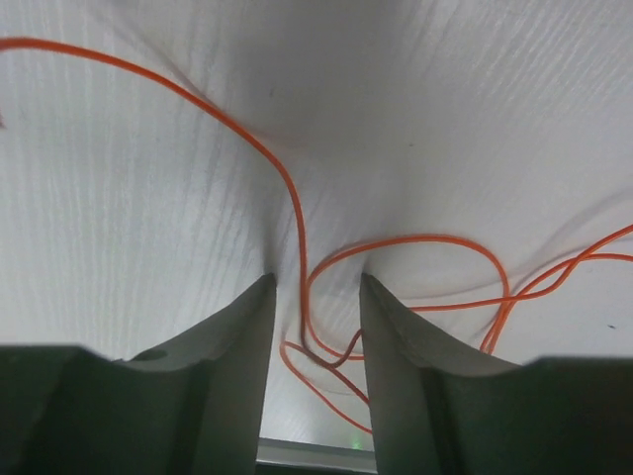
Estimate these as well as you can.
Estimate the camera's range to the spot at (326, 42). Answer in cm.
10.2 cm
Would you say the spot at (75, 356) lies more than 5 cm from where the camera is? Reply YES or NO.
NO
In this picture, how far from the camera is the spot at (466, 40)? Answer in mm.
103 mm
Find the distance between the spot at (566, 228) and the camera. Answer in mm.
148 mm
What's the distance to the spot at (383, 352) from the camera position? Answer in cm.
9.4 cm
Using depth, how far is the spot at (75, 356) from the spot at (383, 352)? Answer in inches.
2.8 in
